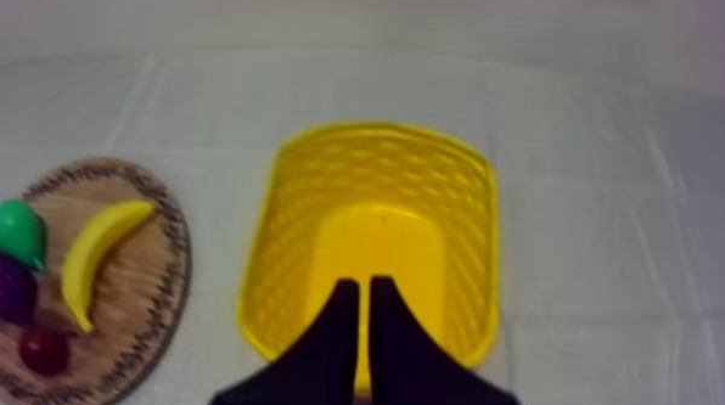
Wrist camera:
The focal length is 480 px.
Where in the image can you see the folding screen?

I can't spot any folding screen.

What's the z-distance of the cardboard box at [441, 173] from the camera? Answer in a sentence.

I can't see the cardboard box here.

Distance of the spot at pixel [242, 153] from the lens? Tell me briefly.

Close to 52.0 cm.

Point to the yellow basket.

[290, 218]

